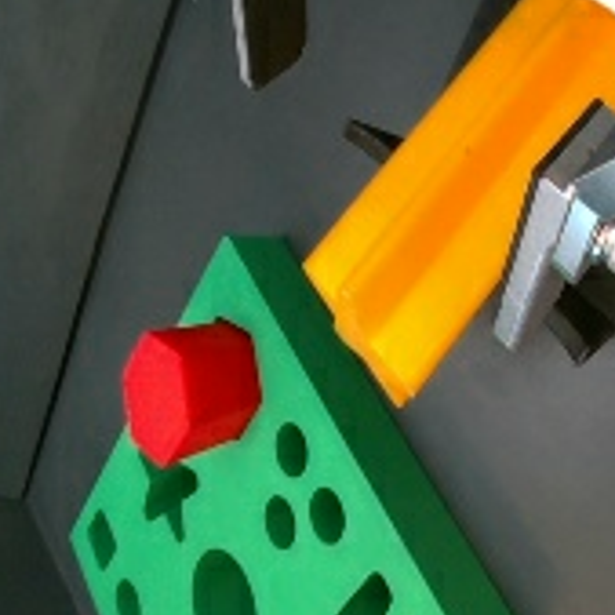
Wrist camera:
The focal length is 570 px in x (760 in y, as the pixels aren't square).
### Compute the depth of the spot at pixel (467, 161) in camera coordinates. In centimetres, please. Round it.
Roughly 19 cm.

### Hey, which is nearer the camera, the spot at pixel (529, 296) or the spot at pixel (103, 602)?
That's the spot at pixel (529, 296).

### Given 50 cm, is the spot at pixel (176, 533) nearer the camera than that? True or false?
true

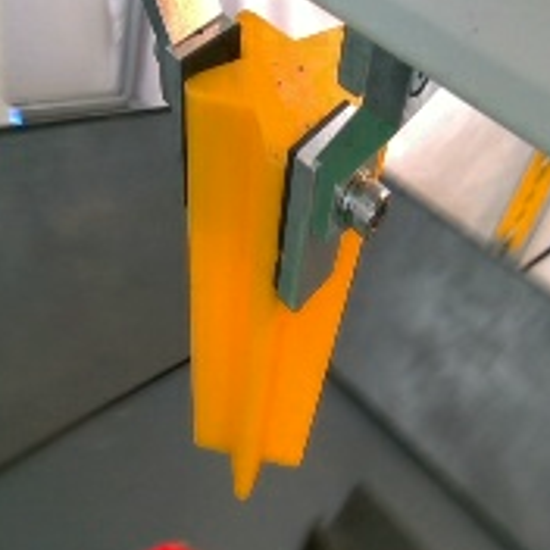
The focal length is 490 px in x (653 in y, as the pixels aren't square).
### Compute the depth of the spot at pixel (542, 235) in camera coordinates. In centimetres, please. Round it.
Roughly 67 cm.

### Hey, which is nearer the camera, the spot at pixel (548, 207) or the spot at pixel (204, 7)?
That's the spot at pixel (204, 7).

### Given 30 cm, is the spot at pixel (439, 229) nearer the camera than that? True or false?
false

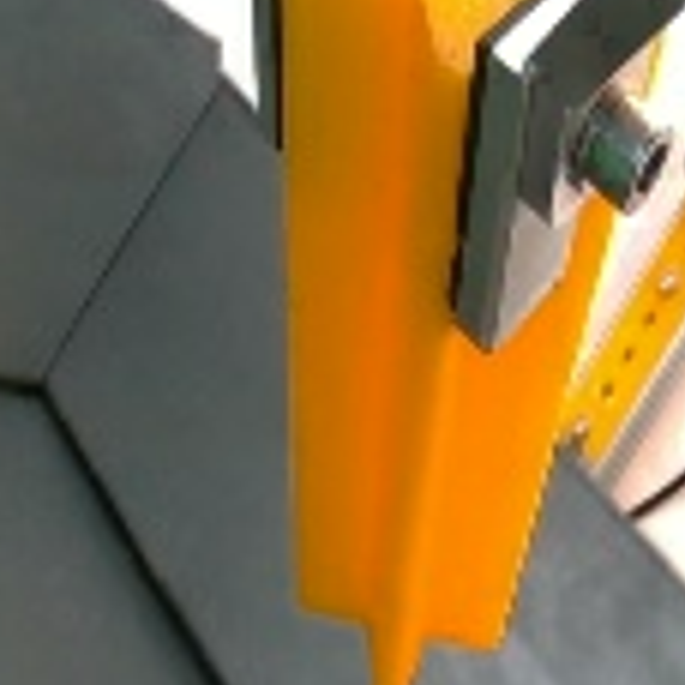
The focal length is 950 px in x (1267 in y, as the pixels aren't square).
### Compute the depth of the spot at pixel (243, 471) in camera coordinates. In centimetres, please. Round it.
Roughly 49 cm.

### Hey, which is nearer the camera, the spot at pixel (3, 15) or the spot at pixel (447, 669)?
That's the spot at pixel (447, 669).

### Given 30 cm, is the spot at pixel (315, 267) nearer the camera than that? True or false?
true

